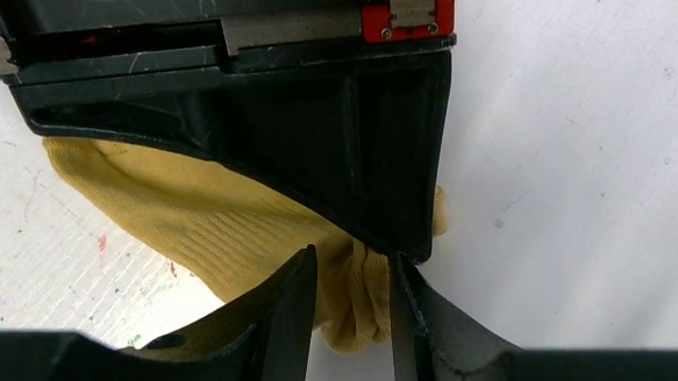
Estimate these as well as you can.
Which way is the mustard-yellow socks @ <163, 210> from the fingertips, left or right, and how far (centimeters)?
6.7cm left, roughly.
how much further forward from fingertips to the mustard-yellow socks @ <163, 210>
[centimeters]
Estimated 1.9cm.
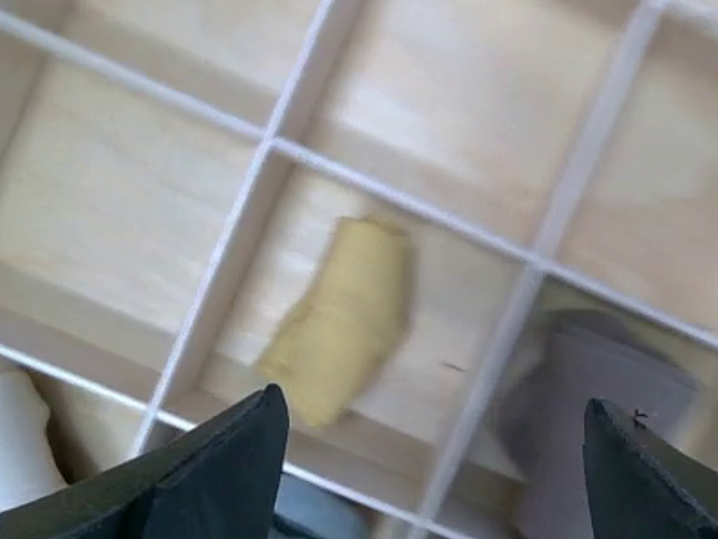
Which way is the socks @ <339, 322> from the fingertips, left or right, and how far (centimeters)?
4.6cm left, roughly.
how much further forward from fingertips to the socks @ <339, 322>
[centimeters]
Estimated 10.4cm.
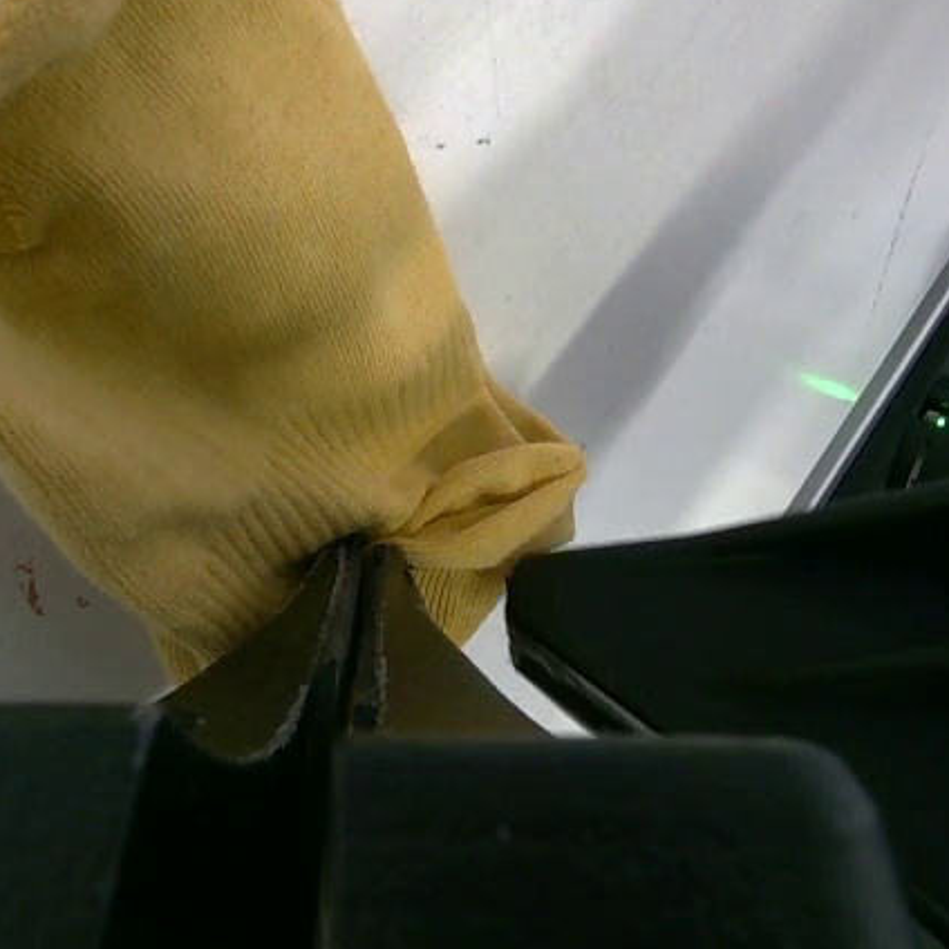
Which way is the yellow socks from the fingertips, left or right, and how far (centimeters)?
2.3cm left, roughly.
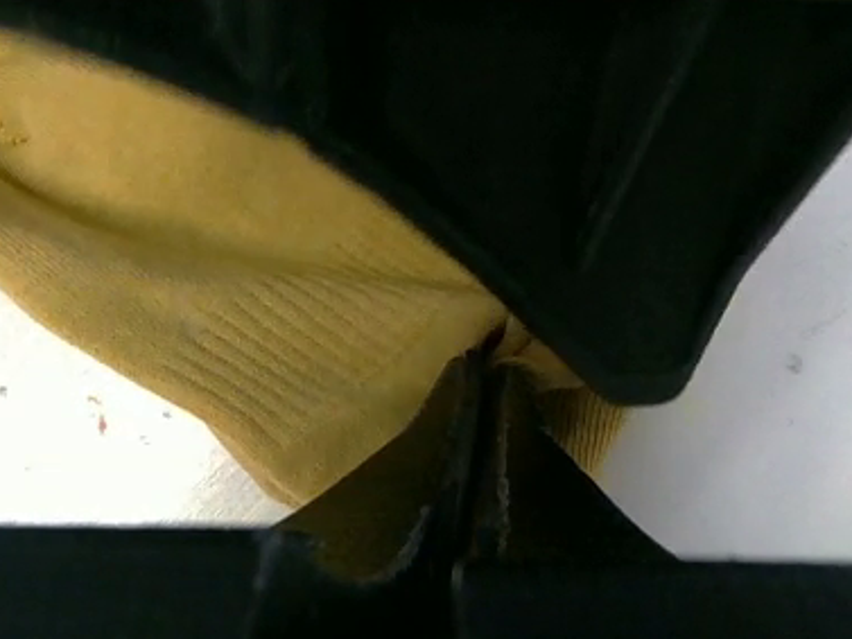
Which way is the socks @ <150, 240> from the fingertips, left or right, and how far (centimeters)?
5.9cm left, roughly.
